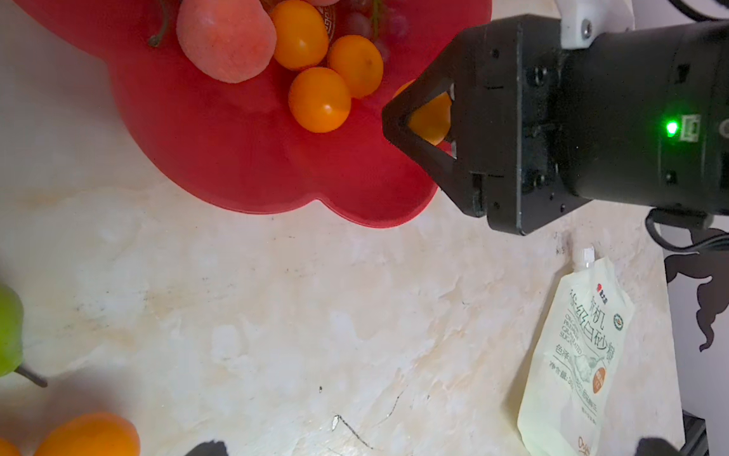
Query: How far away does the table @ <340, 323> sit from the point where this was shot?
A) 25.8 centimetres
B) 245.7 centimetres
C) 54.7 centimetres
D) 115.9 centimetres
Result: A
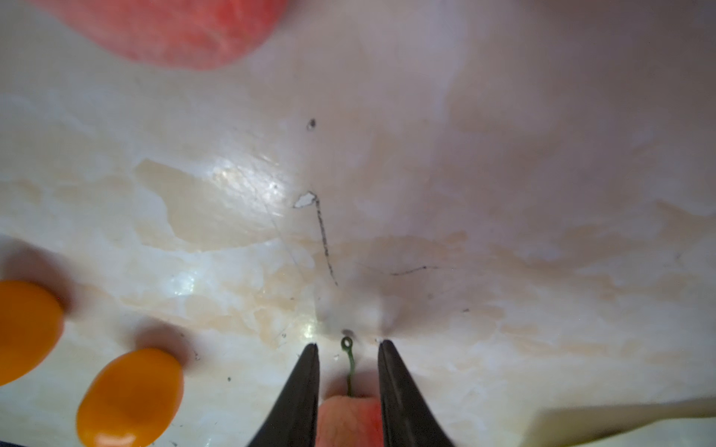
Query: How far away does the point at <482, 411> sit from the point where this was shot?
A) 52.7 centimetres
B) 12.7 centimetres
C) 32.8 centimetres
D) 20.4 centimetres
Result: B
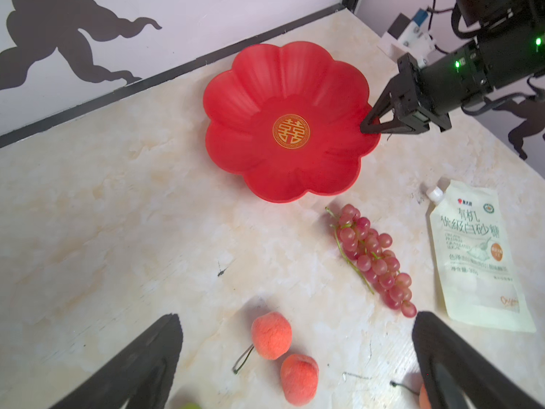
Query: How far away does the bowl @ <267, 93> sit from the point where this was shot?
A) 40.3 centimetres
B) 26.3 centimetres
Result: A
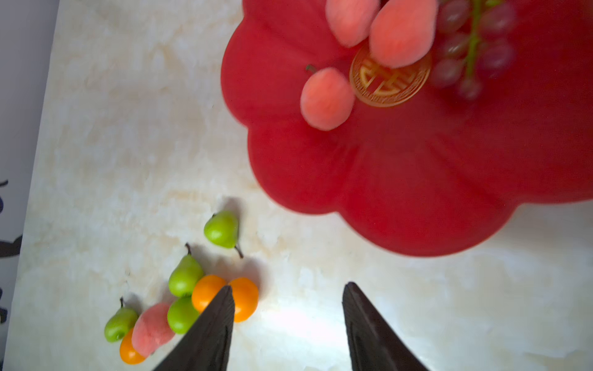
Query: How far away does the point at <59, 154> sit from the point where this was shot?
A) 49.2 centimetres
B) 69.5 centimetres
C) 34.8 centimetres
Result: C
